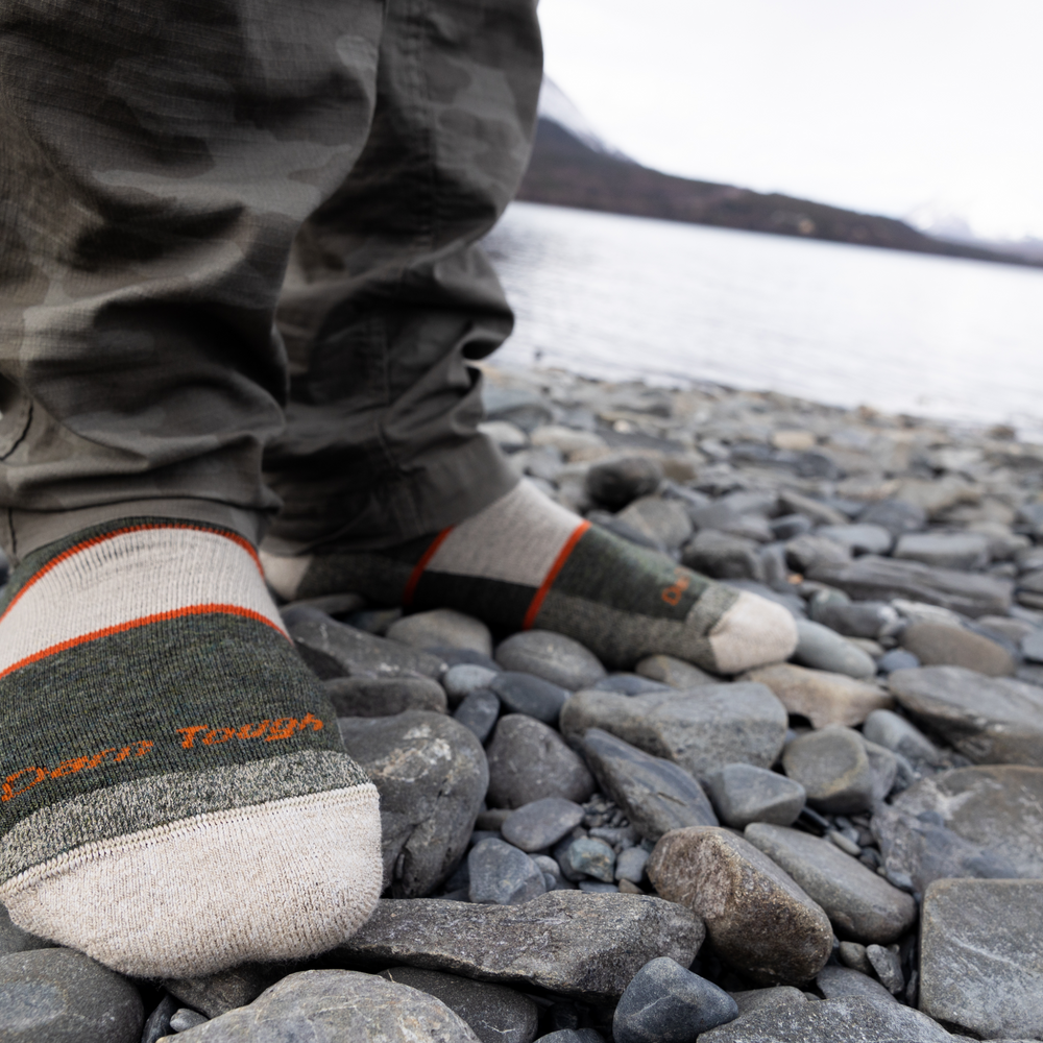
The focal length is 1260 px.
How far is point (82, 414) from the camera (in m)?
0.431
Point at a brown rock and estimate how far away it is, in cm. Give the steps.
Location: (744, 903)
Endpoints: (664, 837), (821, 968)
Span in the image = √((821 − 664)² + (968 − 837)²) = 204 px
Physical span ≈ 6.5 cm
Distance from the camera = focal length × physical span / span in the image = 1260 × 6.5 / 204 = 40.1 cm
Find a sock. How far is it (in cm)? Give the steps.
Location: (557, 585)
Endpoints: (261, 556), (795, 627)
Span in the image = √((795 − 261)² + (627 − 556)²) = 539 px
Physical span ≈ 24.9 cm
Distance from the camera = focal length × physical span / span in the image = 1260 × 24.9 / 539 = 58.2 cm
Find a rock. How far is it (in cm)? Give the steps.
Location: (532, 941)
Endpoints: (335, 950), (701, 941)
Span in the image = √((701 − 335)² + (950 − 941)²) = 366 px
Physical span ≈ 11.3 cm
Distance from the camera = focal length × physical span / span in the image = 1260 × 11.3 / 366 = 38.9 cm
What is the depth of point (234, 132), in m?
0.425
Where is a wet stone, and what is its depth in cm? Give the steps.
Location: (551, 658)
Endpoints: (499, 646), (605, 673)
Span in the image = √((605 − 499)² + (673 − 646)²) = 109 px
Physical span ≈ 4.9 cm
Distance from the camera = focal length × physical span / span in the image = 1260 × 4.9 / 109 = 56.6 cm
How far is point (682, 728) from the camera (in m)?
0.499
